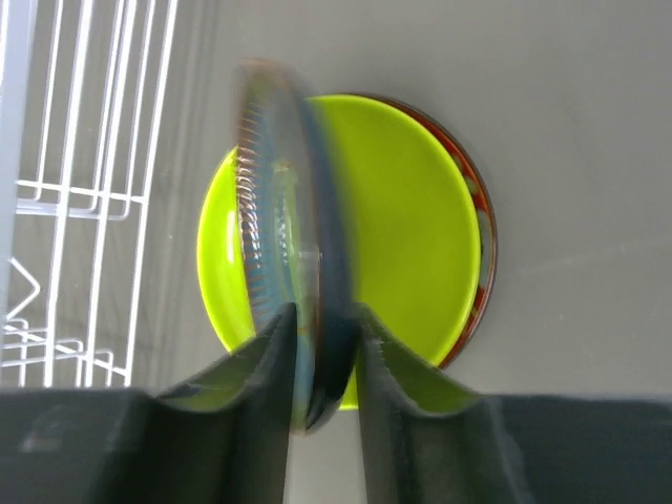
In camera coordinates, the point at column 544, row 305 has a depth of 18.8cm.
In camera coordinates, the point at column 54, row 233 has a depth of 31.6cm.
In camera coordinates, the point at column 363, row 362 has a depth of 10.7cm.
In camera coordinates, the point at column 339, row 67 has a depth of 22.7cm.
In camera coordinates, the point at column 282, row 373 has a depth of 10.0cm.
In camera coordinates, the point at column 606, row 385 has a depth of 17.9cm.
The point at column 282, row 373 and the point at column 363, row 362 are 2.1cm apart.
